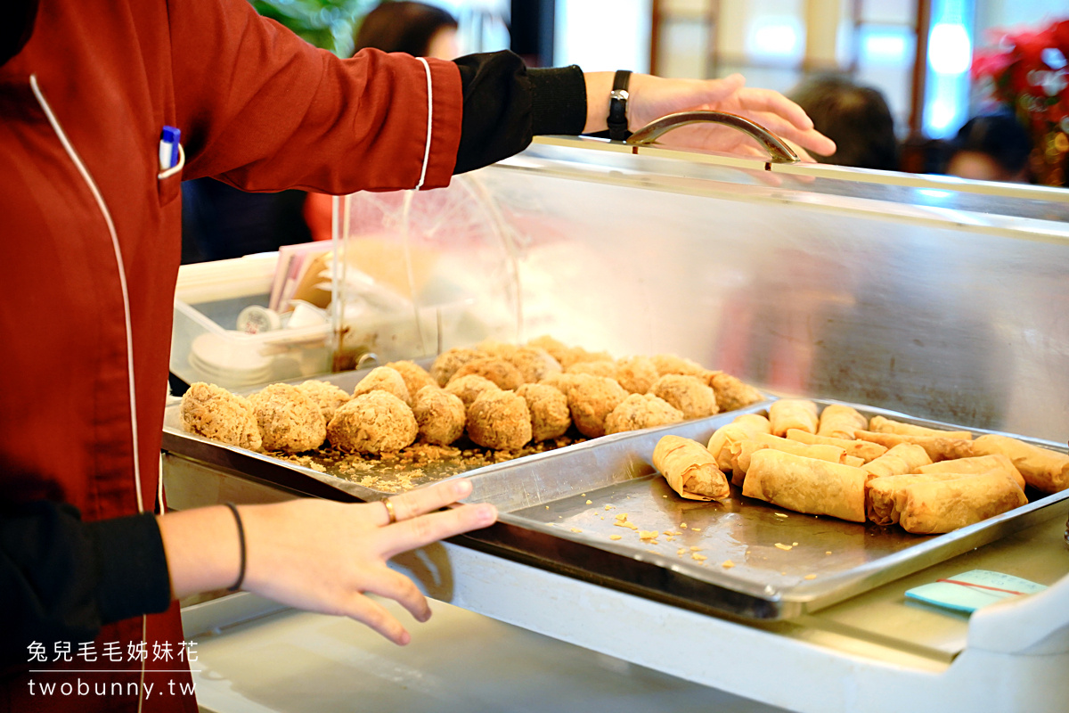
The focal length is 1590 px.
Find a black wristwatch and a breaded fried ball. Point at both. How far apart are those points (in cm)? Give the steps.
Black wristwatch: pixel (619, 106), depth: about 124.5 cm
Breaded fried ball: pixel (373, 424), depth: about 117.7 cm
Offset across the image: about 30.8 cm
Depth offset = 124.5 - 117.7 = 6.8 cm
Straight-line distance = sqrt(offset across the image^2 + depth offset^2) = sqrt(30.8^2 + 6.8^2) = 31.5 cm
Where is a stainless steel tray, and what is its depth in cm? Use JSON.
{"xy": [342, 466], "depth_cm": 116.3}
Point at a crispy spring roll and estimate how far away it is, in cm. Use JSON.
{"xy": [958, 503], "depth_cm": 100.9}
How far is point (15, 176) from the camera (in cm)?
86.1
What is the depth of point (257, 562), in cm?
85.5
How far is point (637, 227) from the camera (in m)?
1.446
